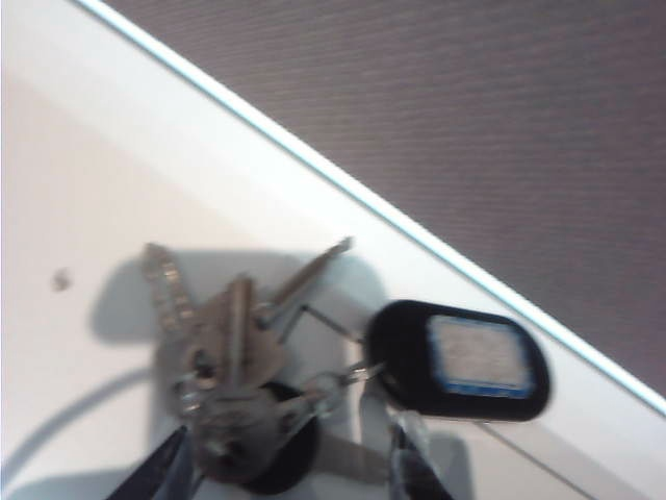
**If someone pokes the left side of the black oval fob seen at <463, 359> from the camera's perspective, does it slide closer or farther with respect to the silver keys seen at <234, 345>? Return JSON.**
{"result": "farther"}

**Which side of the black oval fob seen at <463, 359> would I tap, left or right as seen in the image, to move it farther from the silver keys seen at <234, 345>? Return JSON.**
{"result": "left"}

